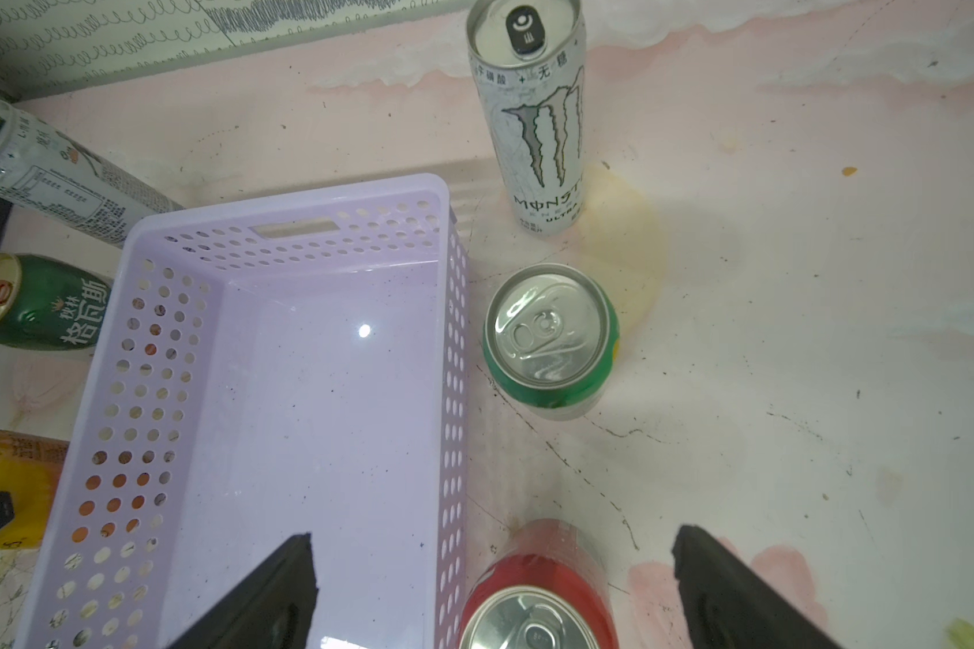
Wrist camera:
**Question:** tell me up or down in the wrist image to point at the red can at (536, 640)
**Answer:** Down

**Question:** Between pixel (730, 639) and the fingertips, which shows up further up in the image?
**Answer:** The fingertips

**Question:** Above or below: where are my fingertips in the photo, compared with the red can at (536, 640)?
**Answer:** Above

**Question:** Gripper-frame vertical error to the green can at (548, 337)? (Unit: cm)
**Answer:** Up 0.9 cm

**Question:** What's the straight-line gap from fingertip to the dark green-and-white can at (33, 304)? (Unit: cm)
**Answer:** 35.9 cm

